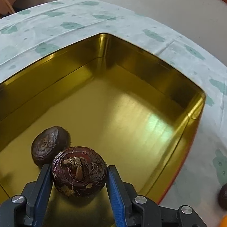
the gold tray at 176,81 depth estimate: 19 centimeters.
the cloud-print tablecloth at 52,27 camera distance: 31 centimeters.
pixel 28,17 compared to pixel 74,211, nearer: Pixel 74,211.
viewer distance to pixel 53,42: 27 centimeters.
estimated depth of pixel 134,212: 7 centimeters.
Distance (pixel 62,207, the gold tray at 176,81): 19 centimeters.
